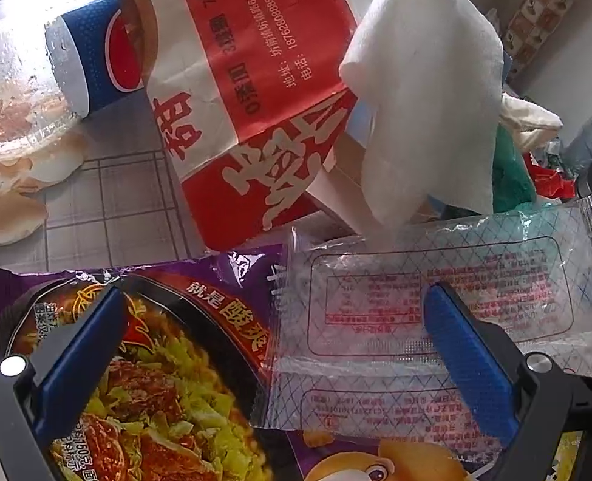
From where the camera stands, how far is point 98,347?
0.089m

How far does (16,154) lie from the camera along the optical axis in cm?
14.6

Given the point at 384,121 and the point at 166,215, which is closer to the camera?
the point at 384,121

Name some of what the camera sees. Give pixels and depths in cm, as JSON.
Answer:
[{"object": "purple noodle bag", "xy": [165, 412], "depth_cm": 12.0}]

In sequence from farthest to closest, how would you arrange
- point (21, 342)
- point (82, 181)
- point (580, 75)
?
point (580, 75)
point (82, 181)
point (21, 342)

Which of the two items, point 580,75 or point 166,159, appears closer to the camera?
point 166,159

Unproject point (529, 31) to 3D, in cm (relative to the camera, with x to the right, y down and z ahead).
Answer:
(98.8, -81.0, 113.4)

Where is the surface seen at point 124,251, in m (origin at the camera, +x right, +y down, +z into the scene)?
(-0.072, 0.006, 0.146)

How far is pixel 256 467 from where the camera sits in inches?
4.74

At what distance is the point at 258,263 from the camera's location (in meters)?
0.158

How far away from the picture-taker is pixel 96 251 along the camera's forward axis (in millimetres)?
141

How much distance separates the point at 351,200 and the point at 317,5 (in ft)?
0.266

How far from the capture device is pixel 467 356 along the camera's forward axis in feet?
0.285

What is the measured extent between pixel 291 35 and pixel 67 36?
0.347 ft

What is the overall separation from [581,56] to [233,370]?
1793mm

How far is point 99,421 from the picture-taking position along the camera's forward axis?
4.30 inches

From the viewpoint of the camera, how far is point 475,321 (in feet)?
0.300

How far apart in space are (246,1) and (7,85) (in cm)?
16.5
